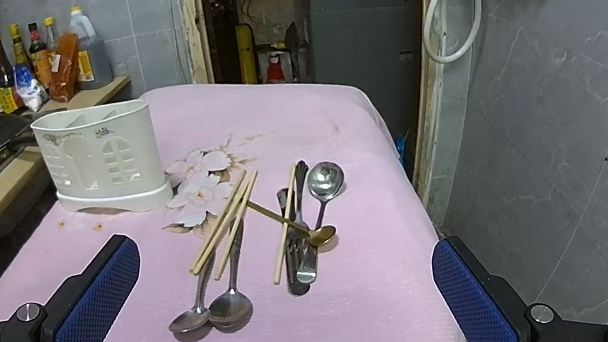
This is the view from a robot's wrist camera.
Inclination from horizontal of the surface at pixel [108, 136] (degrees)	85
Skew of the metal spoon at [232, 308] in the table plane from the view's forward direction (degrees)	8
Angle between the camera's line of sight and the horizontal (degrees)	35
